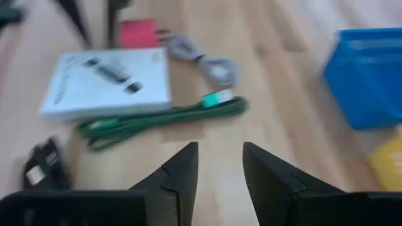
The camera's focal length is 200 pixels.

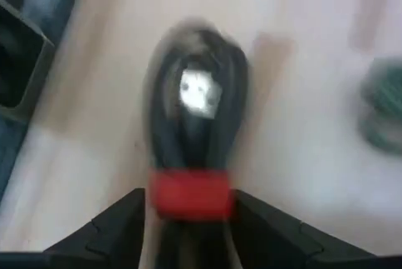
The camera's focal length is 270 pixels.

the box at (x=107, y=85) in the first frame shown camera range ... 20.8cm
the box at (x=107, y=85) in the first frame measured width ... 11.9cm
